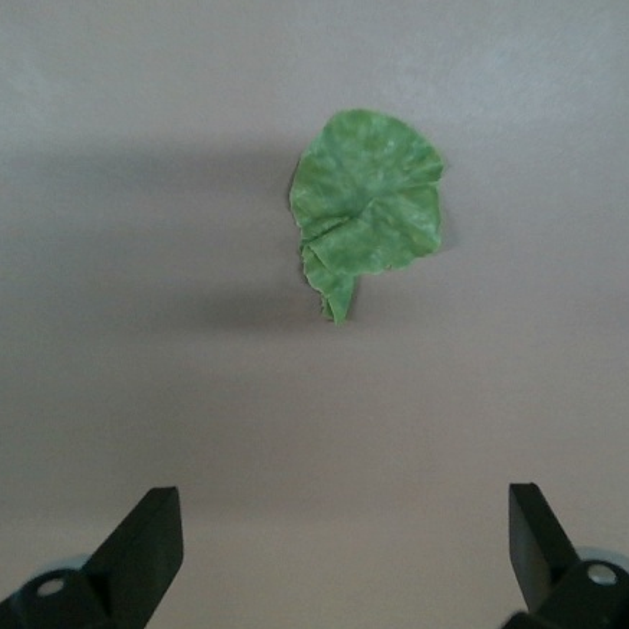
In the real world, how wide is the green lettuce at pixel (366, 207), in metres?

0.116 metres

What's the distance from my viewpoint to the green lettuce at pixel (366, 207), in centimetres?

38.8 centimetres

